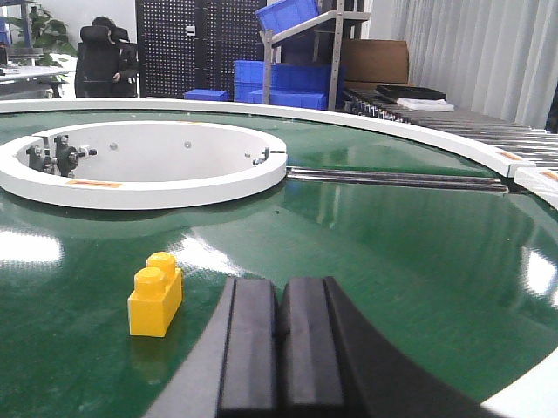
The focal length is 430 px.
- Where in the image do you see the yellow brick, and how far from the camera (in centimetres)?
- <155, 295>, 39.1cm
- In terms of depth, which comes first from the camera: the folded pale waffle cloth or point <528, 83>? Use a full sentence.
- This image doesn't seem to have a folded pale waffle cloth in it.
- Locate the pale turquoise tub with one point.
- No pale turquoise tub in view, so I can't say.
